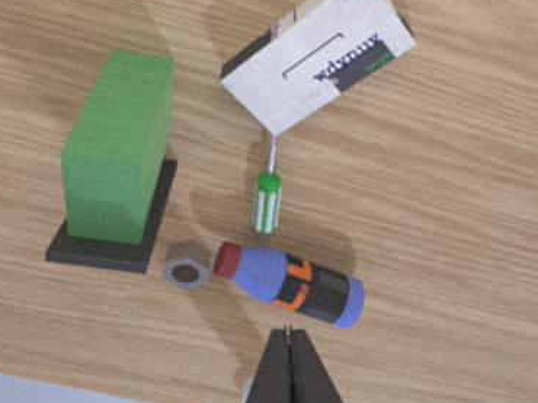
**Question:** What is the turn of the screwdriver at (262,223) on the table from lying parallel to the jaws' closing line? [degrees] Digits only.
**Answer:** 87

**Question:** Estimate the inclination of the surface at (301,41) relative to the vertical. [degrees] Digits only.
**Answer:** 90

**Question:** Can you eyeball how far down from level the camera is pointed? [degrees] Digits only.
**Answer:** 47

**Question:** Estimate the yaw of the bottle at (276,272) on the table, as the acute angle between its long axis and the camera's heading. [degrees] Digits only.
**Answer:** 64

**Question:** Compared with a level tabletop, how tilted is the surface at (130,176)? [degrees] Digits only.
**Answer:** 0

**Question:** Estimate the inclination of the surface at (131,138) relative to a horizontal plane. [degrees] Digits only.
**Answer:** 90

